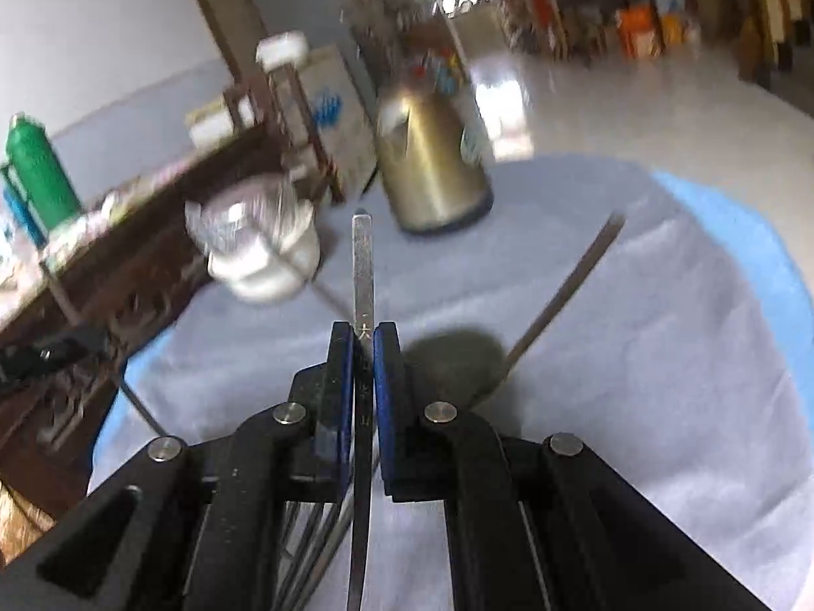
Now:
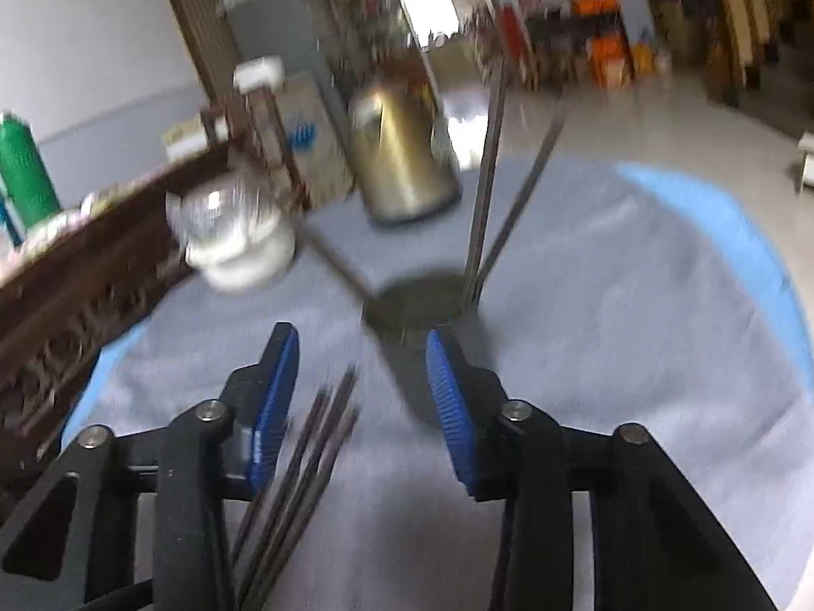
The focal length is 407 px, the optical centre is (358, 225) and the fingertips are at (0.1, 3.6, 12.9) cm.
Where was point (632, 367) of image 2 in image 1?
[659, 425]
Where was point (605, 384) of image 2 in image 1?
[630, 442]
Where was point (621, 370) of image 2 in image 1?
[647, 427]
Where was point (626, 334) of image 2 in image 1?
[656, 385]
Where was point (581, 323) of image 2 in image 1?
[612, 367]
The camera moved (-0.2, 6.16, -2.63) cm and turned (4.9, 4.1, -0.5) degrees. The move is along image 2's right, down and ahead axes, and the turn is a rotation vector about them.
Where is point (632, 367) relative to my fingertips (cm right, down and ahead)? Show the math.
Same point in image 1: (659, 425)
Lens distortion: too large to triangulate
Depth ~ 24.0 cm
Right of the camera ~ 20.5 cm
Down from the camera ~ 10.6 cm
From the fingertips = (right, down, depth) - fingertips = (20.5, 10.6, 24.0) - (0.1, 3.6, 12.9) = (20.4, 7.0, 11.1) cm
Would closing now pinch that exact spot? no
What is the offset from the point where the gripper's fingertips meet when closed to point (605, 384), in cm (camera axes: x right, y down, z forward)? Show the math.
Same point in image 1: (630, 442)
Lens distortion: too large to triangulate
Depth ~ 24.0 cm
Right of the camera ~ 18.0 cm
Down from the camera ~ 11.5 cm
From the fingertips = (right, down, depth) - fingertips = (18.0, 11.5, 24.0) - (0.1, 3.6, 12.9) = (17.9, 7.9, 11.1) cm
Would closing now pinch that exact spot? no
